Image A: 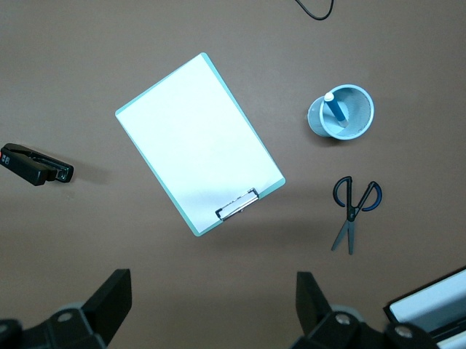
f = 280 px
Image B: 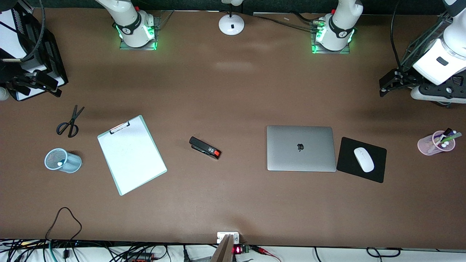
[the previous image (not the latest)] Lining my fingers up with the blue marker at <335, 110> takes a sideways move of 19 cm right.
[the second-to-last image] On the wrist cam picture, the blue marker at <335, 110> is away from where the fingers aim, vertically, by 13 cm up.
